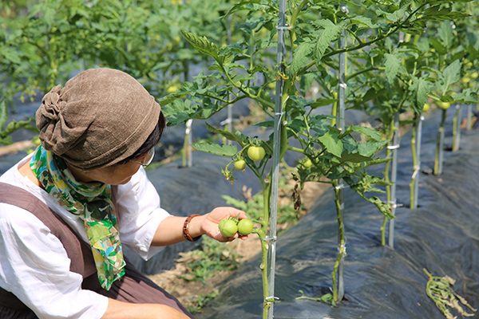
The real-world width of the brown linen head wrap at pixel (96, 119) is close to 24.3 centimetres.
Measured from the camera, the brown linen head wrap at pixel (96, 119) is 158.5 centimetres away.
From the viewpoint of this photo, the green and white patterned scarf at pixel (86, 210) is 176.1 centimetres away.
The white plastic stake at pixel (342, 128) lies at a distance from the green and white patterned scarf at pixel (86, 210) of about 79.2 centimetres.
